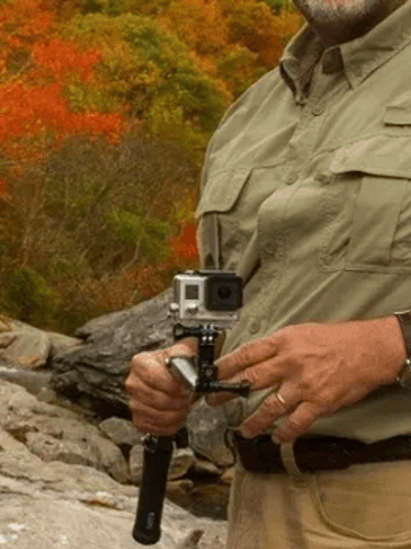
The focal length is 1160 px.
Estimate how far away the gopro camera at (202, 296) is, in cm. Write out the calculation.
Edges: (170, 300), (242, 300)
Real size ≈ 13.8 cm
Size in pixels = 242 - 170 = 72 px
Depth = focal length · real size / size in pixels = 1160 · 13.8 / 72 = 222.3 cm
